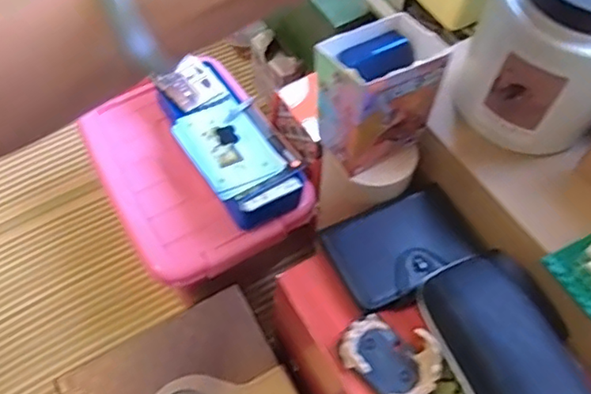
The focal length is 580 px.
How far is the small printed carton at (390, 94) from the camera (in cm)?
43.9
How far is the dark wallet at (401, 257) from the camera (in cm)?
45.5
